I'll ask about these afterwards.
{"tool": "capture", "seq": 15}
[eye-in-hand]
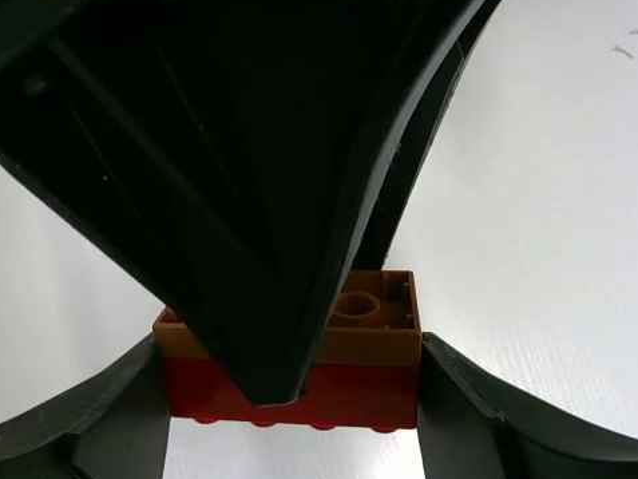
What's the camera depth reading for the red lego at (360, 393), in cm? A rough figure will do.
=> Depth: 12 centimetres.
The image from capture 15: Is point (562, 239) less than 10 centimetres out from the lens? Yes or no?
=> no
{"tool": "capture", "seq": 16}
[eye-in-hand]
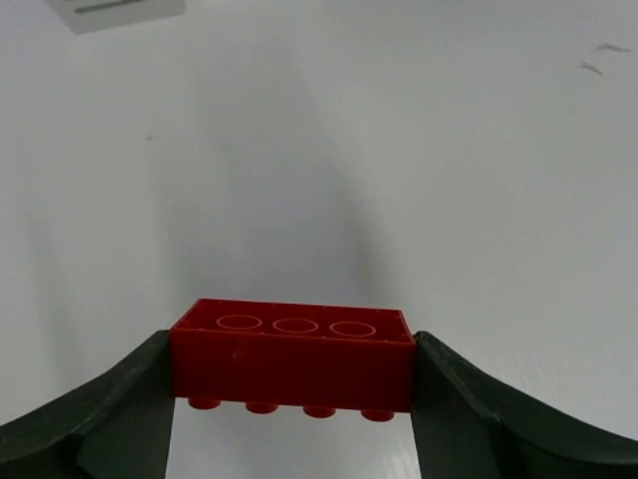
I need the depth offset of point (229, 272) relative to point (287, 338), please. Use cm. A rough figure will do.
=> Around 17 centimetres, I think.
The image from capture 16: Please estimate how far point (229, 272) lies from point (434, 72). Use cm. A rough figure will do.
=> About 17 centimetres apart.
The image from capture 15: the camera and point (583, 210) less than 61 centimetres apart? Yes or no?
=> yes
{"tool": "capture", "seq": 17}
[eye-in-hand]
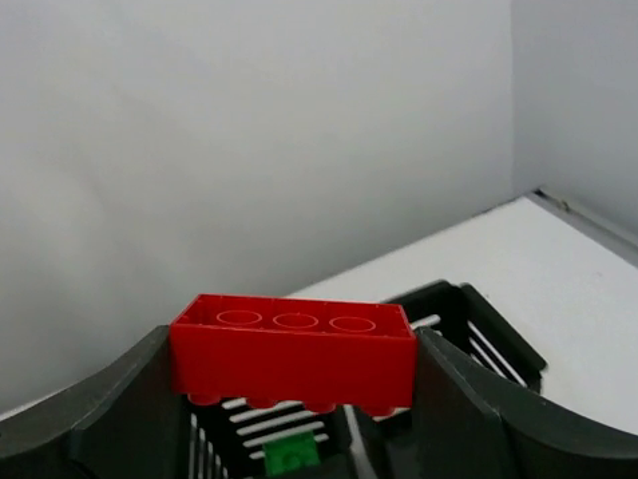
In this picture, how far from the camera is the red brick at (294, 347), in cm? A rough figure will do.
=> Approximately 13 centimetres.
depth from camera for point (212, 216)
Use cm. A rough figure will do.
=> Around 52 centimetres.
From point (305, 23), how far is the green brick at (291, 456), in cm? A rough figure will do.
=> Straight line: 36 centimetres.
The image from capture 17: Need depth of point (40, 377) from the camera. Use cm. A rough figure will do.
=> Estimated at 54 centimetres.
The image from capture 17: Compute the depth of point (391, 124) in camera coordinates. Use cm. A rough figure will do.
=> The camera is 55 centimetres from point (391, 124).
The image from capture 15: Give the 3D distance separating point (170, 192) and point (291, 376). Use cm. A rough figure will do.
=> Roughly 4 centimetres.
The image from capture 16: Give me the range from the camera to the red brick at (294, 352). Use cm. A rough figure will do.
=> About 13 centimetres.
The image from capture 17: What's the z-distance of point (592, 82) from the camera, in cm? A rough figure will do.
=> Roughly 46 centimetres from the viewpoint.
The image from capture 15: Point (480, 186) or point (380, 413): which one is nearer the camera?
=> Point (380, 413) is closest.
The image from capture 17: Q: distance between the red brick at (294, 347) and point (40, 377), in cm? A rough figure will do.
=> Looks like 52 centimetres.
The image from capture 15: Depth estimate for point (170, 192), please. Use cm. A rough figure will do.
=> It's roughly 8 centimetres from the lens.
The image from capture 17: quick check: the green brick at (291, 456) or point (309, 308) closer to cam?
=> Looks like point (309, 308).
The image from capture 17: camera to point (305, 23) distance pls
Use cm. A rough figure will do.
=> Somewhere near 47 centimetres.
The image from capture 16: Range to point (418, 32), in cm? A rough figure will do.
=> I'd estimate 32 centimetres.
